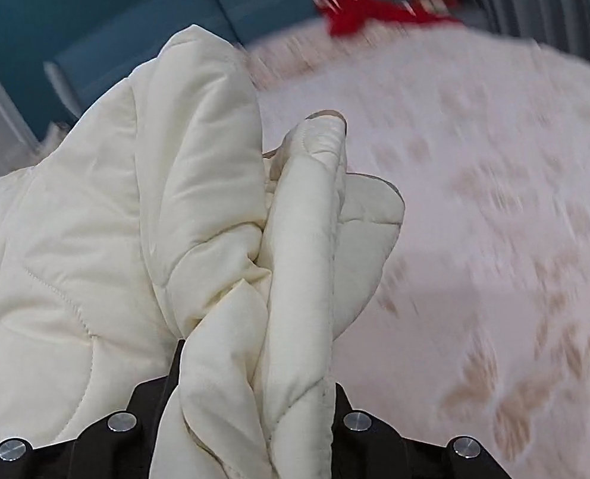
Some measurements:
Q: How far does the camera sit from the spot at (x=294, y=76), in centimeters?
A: I'd estimate 134.6 cm.
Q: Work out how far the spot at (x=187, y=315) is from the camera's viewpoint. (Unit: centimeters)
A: It's roughly 10.1 cm from the lens.
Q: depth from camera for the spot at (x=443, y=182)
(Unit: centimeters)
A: I'd say 52.8 cm.
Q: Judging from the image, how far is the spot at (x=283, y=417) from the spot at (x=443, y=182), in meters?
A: Estimated: 0.523 m.
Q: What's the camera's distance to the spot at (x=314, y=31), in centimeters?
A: The camera is 138.7 cm from the spot at (x=314, y=31).
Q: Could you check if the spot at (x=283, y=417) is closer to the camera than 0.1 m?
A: yes
